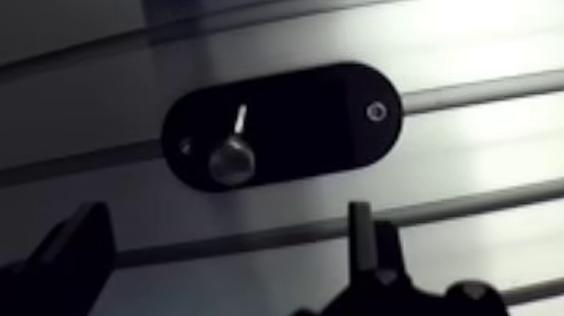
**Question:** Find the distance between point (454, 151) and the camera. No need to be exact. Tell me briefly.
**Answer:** About 0.26 meters from the camera.

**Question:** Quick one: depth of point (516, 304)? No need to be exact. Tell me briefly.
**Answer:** It's 0.27 meters away.

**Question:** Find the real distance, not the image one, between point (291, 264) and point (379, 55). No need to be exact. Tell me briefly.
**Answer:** About 0.10 meters apart.

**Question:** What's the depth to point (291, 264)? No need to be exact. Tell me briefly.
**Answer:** The depth is 0.27 meters.

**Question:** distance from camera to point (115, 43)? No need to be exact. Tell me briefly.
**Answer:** 0.27 meters, roughly.

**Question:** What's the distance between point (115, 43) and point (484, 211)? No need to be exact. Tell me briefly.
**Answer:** It's about 0.19 meters.

